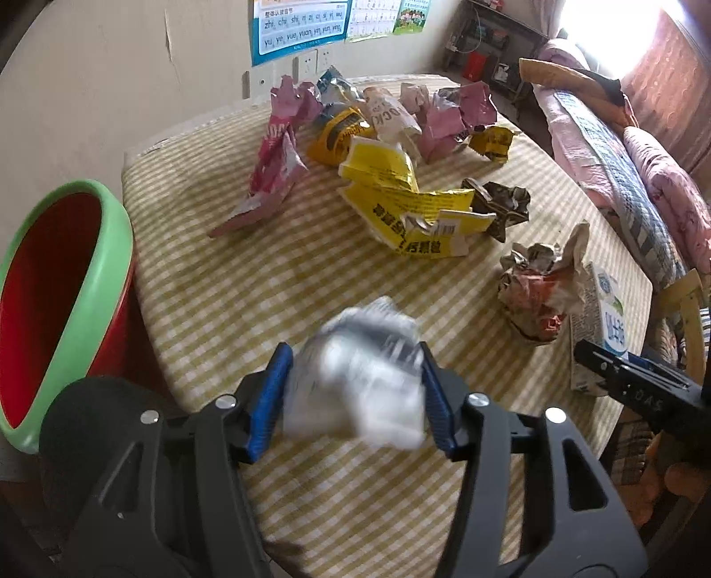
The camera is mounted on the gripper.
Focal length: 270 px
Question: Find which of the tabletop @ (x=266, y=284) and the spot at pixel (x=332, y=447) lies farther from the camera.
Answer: The tabletop @ (x=266, y=284).

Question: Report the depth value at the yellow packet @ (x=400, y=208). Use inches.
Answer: Around 6 in.

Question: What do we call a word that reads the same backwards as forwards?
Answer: It is called a palindrome.

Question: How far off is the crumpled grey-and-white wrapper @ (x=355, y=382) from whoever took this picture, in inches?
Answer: Around 3 in.

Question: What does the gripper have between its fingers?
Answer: A blurry, crumpled silvery-white wrapper

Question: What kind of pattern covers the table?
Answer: A tan and white check

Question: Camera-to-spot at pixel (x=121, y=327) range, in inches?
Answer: Around 5 in.

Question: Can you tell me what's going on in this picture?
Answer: A gripper with blue-tipped fingers is over a checked table scattered with crumpled wrappers, with a red and green container to the left and bedding in the background.

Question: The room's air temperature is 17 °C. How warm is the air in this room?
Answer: 17 °C

